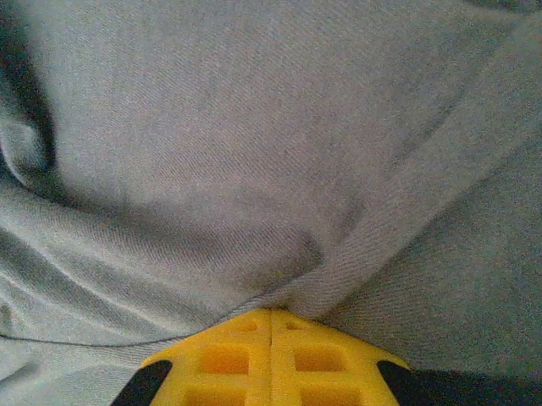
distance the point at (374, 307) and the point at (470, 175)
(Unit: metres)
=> 0.037 m
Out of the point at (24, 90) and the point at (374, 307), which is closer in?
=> The point at (374, 307)
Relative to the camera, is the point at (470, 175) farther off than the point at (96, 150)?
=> No
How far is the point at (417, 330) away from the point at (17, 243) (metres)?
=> 0.141 m
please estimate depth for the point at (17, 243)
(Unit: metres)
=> 0.125 m
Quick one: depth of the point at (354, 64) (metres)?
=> 0.065 m
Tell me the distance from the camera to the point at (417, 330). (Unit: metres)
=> 0.075 m
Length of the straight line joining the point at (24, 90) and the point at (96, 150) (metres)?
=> 0.034 m
